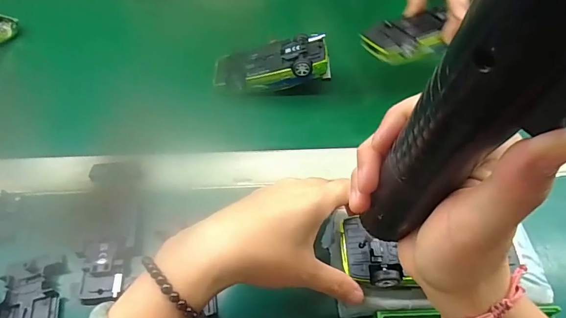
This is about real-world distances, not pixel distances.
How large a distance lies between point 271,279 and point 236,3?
555 millimetres

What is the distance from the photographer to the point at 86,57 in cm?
57.1

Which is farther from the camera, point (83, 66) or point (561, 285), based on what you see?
point (83, 66)

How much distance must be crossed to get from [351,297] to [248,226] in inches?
3.68

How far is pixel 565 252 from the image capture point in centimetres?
33.4

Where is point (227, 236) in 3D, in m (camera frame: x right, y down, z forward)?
(-0.034, 0.047, 0.232)

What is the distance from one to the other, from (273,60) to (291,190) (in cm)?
20.8

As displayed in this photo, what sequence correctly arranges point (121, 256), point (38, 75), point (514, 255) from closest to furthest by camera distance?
point (514, 255) < point (121, 256) < point (38, 75)

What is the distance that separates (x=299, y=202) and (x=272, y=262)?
4.4 cm

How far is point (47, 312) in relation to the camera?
294 millimetres

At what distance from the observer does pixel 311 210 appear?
9.93 inches

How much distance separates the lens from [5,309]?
294mm

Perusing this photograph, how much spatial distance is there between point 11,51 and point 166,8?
0.237 m

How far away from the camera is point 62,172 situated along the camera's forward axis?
0.508 meters

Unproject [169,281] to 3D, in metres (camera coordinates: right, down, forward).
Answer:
(-0.063, 0.068, 0.211)

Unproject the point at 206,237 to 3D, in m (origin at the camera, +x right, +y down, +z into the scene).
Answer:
(-0.047, 0.048, 0.232)

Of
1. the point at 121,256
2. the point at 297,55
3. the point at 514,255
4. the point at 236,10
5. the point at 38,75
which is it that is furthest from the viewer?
the point at 236,10

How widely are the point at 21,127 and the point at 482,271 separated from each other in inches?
24.03

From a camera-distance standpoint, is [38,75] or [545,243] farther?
[38,75]

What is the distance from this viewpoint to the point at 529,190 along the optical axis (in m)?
0.127

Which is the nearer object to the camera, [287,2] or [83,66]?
[83,66]

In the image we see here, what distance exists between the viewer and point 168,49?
25.47 inches

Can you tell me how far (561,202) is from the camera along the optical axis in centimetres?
35.6
